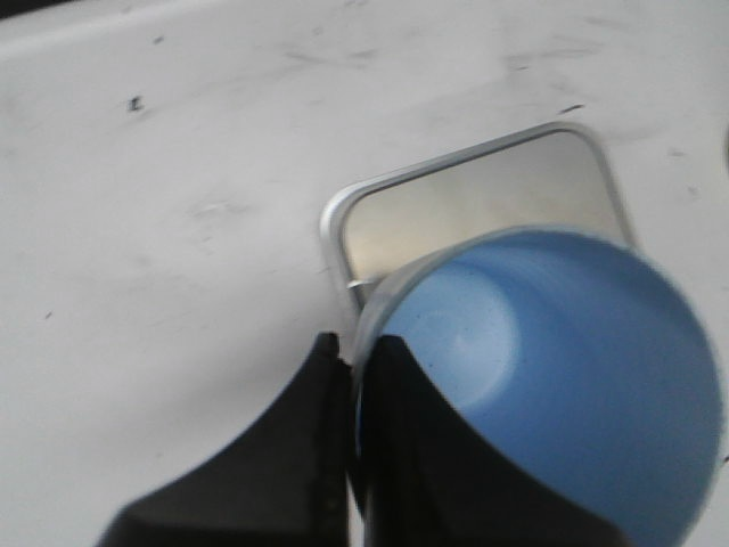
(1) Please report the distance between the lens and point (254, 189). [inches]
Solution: Roughly 11.5 inches.
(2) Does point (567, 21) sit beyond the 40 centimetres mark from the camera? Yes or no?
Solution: no
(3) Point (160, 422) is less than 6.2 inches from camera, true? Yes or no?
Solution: no
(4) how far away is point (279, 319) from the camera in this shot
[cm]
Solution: 28.4 centimetres or so.
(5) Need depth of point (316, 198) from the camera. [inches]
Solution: I'd estimate 11.6 inches.
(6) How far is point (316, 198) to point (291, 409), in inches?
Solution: About 8.4 inches apart.
